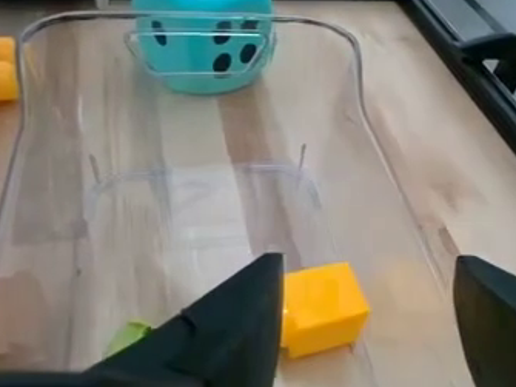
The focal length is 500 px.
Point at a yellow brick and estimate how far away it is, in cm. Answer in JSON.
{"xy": [324, 309], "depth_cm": 24.1}
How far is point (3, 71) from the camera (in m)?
0.34
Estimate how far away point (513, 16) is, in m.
2.83
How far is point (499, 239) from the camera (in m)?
0.34
